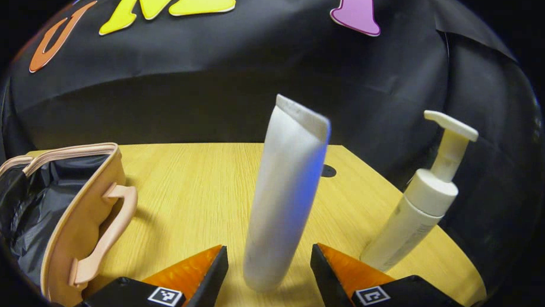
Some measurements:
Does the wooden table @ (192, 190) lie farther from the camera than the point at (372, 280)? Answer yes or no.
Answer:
Yes
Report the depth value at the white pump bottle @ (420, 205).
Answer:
About 9.9 cm
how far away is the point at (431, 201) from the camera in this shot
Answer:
About 9.2 cm
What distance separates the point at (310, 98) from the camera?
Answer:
About 40.5 cm
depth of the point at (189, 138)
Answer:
About 38.7 cm
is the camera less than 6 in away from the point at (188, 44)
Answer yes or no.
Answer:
No
